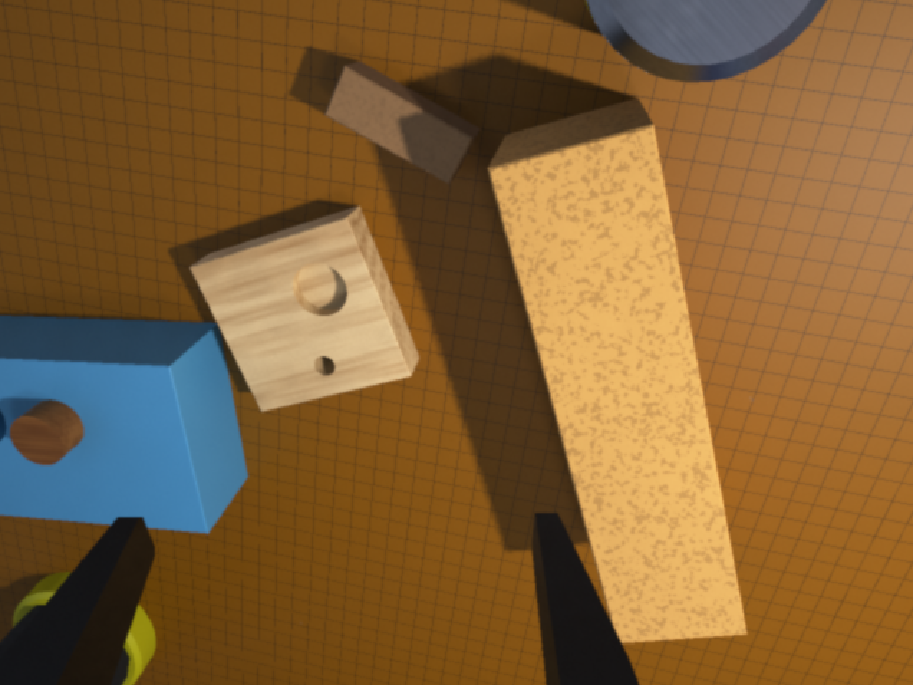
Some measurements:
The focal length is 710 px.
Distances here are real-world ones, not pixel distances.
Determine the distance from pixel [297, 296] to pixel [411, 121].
Roughly 99 millimetres.

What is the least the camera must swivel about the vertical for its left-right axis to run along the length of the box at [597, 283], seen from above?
Roughly 74°.

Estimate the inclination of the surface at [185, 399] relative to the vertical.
Roughly 1°.

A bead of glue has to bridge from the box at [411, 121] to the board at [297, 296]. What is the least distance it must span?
Roughly 36 millimetres.

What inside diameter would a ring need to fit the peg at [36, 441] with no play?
Roughly 27 millimetres.

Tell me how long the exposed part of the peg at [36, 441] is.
Roughly 16 millimetres.

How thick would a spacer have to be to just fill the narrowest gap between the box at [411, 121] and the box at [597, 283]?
Roughly 11 millimetres.

